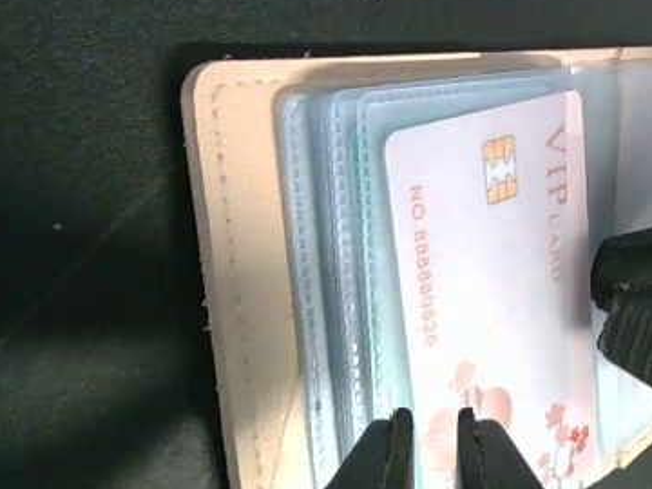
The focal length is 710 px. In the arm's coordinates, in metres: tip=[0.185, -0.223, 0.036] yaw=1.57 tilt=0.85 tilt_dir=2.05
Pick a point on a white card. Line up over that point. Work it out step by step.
White card: pixel (488, 185)
Spot straight below the gripper: (330, 408)
Offset right in the image ≈ 0.031 m
Offset up in the image ≈ 0.034 m
Image right, in the arm's axes = (cos(yaw), sin(yaw)) = (cos(1.57), sin(1.57)) = (0.001, 1.000)
Image up, in the arm's axes = (-sin(yaw), cos(yaw)) = (-1.000, 0.001)
Move = offset right × image right + offset up × image up = 0.031 × (0.001, 1.000) + 0.034 × (-1.000, 0.001) = (-0.034, 0.031) m
Goal = tip + move = (0.185, -0.223) + (-0.034, 0.031) = (0.151, -0.192) m
Length of the move = √((-0.034)² + 0.031²) = 0.046 m
Lined up before the move (within 0.02 m)? 0.046 ≥ 0.02, so no
